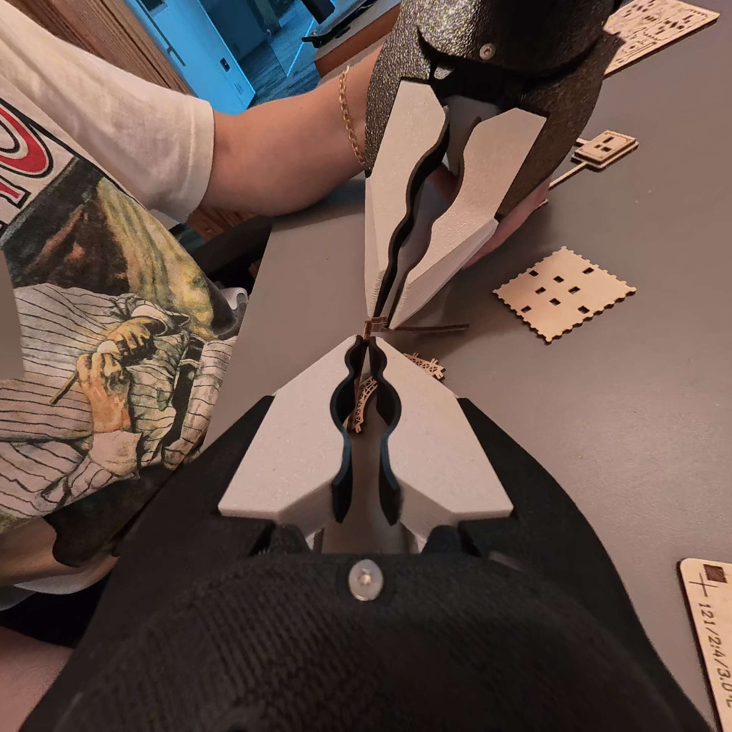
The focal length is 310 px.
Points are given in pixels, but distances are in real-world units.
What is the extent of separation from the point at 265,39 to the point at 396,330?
6.113m

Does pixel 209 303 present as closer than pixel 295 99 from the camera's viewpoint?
No

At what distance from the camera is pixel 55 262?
0.782 feet

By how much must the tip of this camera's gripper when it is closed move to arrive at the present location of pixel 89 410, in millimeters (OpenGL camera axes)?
(-215, -49, -86)

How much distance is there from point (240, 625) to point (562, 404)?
14.4 centimetres

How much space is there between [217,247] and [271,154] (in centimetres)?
22.8

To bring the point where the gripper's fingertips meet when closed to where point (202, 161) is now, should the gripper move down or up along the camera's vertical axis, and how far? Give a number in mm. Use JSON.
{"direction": "up", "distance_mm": 190}

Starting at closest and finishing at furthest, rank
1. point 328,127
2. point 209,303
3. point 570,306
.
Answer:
point 570,306
point 328,127
point 209,303

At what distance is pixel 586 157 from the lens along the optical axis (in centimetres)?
19.7

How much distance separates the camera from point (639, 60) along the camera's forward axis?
227 mm

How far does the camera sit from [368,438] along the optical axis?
0.569 ft

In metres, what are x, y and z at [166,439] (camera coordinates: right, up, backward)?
(-0.163, -0.060, -0.251)

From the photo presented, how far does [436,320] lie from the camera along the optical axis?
19.3cm

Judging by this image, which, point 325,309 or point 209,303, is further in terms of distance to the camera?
point 209,303

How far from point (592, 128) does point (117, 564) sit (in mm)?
326

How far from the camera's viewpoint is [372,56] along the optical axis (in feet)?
0.732

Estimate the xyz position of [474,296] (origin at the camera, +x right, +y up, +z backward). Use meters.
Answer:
(0.067, 0.043, -0.190)

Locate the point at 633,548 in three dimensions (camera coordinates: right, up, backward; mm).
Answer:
(93, -64, -107)

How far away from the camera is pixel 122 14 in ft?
1.973

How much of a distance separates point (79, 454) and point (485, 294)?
0.306 metres

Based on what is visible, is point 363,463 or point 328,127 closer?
point 363,463

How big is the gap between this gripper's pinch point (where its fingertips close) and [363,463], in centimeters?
6.9

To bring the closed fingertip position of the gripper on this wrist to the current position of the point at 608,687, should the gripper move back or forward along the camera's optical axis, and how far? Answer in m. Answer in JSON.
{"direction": "back", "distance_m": 0.113}

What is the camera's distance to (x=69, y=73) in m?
0.247

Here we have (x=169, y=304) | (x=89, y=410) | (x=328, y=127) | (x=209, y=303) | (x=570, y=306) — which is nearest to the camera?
(x=570, y=306)

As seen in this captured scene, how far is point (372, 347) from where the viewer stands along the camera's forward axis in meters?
0.123

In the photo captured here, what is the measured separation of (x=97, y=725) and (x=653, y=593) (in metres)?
0.144
